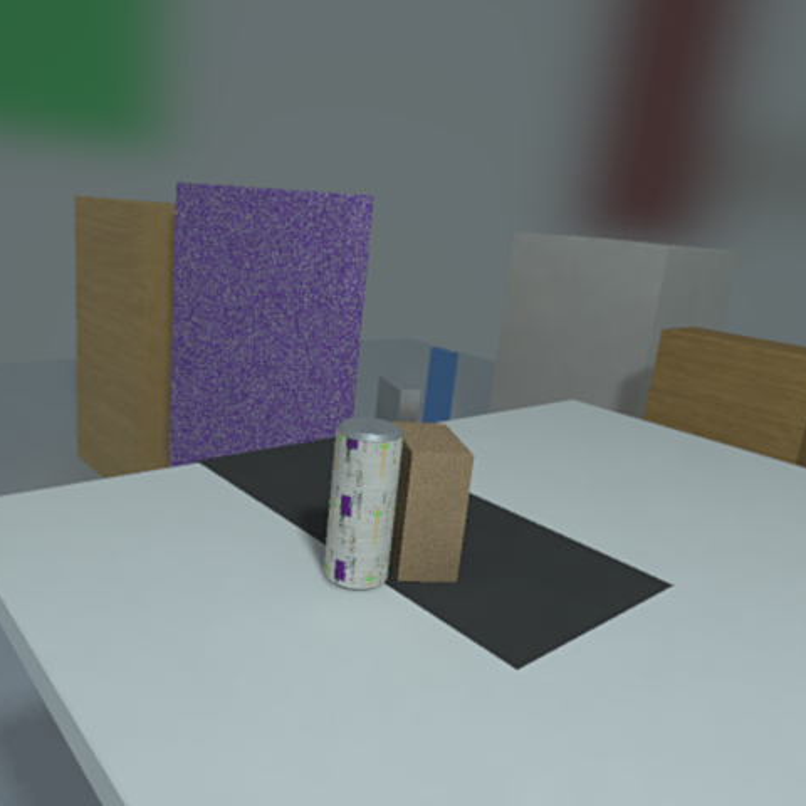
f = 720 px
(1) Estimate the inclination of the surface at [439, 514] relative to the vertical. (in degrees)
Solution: 0
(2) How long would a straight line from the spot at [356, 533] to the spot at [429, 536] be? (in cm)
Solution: 6.8
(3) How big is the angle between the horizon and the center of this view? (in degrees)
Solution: 15
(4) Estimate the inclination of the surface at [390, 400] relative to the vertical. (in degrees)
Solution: 0
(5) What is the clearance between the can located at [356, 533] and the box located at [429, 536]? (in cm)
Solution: 0.8
